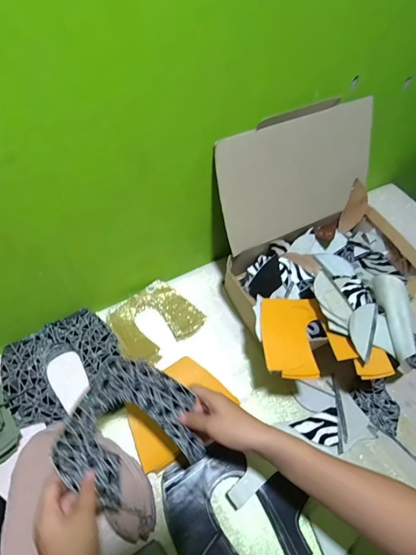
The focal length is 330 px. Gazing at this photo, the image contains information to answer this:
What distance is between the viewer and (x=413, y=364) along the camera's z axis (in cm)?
57.6

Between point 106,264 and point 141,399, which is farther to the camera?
point 106,264

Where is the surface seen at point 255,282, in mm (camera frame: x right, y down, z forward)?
(86, 11, 601)

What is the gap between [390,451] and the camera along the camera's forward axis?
50.4 centimetres

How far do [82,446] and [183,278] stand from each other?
0.365 metres

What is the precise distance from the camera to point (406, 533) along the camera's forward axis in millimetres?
318

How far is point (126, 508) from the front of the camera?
0.418m

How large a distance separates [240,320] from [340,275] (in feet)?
0.668

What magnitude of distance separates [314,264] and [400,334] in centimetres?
19.2

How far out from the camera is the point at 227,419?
398mm

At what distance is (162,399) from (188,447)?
69 millimetres

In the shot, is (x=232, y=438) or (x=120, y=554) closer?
(x=232, y=438)

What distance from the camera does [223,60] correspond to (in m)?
0.421

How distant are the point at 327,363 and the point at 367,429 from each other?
0.383 feet

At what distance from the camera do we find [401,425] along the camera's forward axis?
526 millimetres

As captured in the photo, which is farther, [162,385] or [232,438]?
[162,385]

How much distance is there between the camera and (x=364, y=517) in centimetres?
33.8

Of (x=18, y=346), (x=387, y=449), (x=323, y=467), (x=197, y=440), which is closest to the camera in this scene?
(x=323, y=467)

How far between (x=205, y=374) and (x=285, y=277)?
23.0cm

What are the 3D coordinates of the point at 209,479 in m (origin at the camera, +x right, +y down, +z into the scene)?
(0.002, 0.287, 0.459)

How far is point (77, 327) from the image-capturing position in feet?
1.938

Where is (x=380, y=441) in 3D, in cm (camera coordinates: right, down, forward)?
(27.3, 26.0, 51.2)

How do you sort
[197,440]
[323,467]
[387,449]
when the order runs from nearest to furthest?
[323,467] < [197,440] < [387,449]
